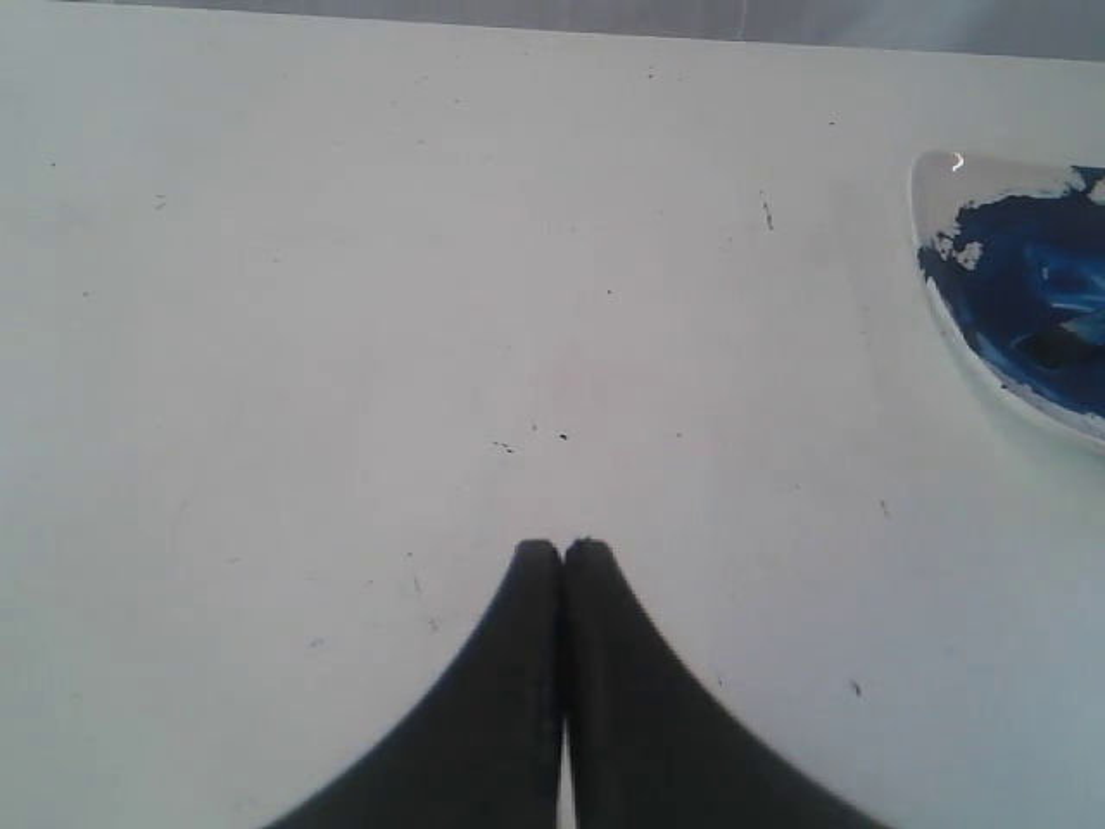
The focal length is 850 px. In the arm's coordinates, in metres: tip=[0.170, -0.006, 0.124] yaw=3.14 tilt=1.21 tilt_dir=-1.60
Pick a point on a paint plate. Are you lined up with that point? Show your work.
Paint plate: pixel (1007, 232)
Going straight down, the gripper lands: below the picture
Gap right in the picture: about 0.237 m
Gap up in the picture: about 0.301 m
Picture right, in the arm's axes = (cos(yaw), sin(yaw)) = (cos(3.14), sin(3.14)) = (-1.000, 0.002)
Picture up, in the arm's axes = (-sin(yaw), cos(yaw)) = (-0.002, -1.000)
Move = gap right * picture right + gap up * picture up = 0.237 * (-1.000, 0.002) + 0.301 * (-0.002, -1.000) = (-0.238, -0.301) m
New position = tip + move = (0.170, -0.006) + (-0.238, -0.301) = (-0.068, -0.307) m
Distance to move = sqrt((-0.238)^2 + (-0.301)^2) = 0.384 m
Lined up (within 0.02 m)? 0.384 >= 0.02, so no
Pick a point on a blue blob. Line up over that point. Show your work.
Blue blob: pixel (1038, 277)
Going straight down, the gripper lands: below the picture
Gap right in the picture: about 0.237 m
Gap up in the picture: about 0.264 m
Picture right, in the arm's axes = (cos(yaw), sin(yaw)) = (cos(3.14), sin(3.14)) = (-1.000, 0.002)
Picture up, in the arm's axes = (-sin(yaw), cos(yaw)) = (-0.002, -1.000)
Move = gap right * picture right + gap up * picture up = 0.237 * (-1.000, 0.002) + 0.264 * (-0.002, -1.000) = (-0.238, -0.264) m
New position = tip + move = (0.170, -0.006) + (-0.238, -0.264) = (-0.068, -0.270) m
Distance to move = sqrt((-0.238)^2 + (-0.264)^2) = 0.355 m
Already lined up (within 0.02 m)? 0.355 >= 0.02, so no
